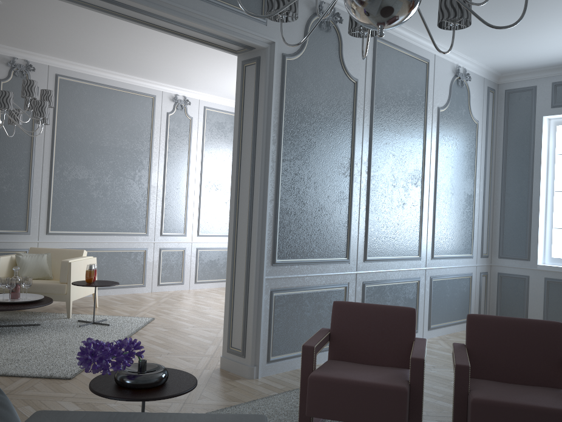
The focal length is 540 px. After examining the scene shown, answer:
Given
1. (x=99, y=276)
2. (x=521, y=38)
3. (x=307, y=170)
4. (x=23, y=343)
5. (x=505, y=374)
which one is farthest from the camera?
(x=99, y=276)

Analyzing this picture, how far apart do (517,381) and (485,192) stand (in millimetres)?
3511

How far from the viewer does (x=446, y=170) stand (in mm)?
5187

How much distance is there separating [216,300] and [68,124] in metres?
2.72

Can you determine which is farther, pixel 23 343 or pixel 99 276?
pixel 99 276

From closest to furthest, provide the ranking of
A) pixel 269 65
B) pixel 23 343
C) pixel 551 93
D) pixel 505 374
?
pixel 505 374
pixel 269 65
pixel 23 343
pixel 551 93

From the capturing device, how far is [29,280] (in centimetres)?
471

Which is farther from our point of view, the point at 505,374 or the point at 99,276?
the point at 99,276

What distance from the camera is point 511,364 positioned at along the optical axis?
8.55 ft

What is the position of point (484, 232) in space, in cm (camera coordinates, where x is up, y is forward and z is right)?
(-23, 573, 218)

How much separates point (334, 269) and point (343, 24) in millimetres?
1861

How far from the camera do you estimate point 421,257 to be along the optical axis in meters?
4.91

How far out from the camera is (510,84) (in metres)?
5.81

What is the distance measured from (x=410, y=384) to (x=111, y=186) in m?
5.16

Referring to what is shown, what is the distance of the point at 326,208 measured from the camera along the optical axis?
13.1ft

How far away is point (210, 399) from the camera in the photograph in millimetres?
3130

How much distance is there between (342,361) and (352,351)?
85 mm

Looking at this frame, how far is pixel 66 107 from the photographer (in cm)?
629

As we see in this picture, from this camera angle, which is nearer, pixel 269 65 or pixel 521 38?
pixel 269 65

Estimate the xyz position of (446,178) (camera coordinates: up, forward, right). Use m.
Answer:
(0.32, 5.19, 1.60)

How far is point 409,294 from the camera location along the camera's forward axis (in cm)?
479

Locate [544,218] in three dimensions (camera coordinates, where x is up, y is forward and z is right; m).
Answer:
(-0.08, 5.62, 2.78)

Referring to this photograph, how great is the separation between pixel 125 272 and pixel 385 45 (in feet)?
14.1
